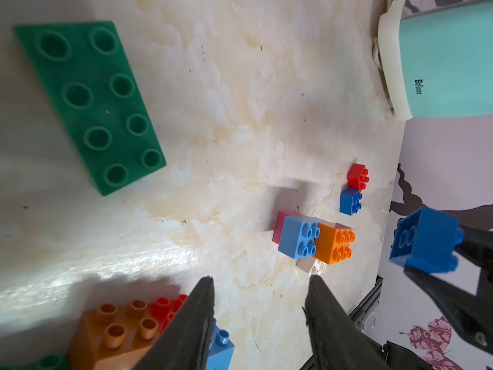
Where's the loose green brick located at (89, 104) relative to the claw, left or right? Left.
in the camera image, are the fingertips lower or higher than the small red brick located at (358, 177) Lower.
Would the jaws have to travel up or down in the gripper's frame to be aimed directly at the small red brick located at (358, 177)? Down.
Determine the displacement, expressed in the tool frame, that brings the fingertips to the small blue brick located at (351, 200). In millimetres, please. Right: 144 mm, down: 108 mm, forward: 217 mm.
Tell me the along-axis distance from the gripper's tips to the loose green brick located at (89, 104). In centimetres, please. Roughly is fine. 2 cm.
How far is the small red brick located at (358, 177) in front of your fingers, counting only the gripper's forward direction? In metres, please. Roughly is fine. 0.24 m.
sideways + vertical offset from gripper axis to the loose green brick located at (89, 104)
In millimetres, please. Left: 64 mm, up: 70 mm.
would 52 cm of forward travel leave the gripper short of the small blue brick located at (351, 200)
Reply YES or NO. NO.
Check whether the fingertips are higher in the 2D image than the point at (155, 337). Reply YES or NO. YES.
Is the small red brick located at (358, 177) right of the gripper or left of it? Right.
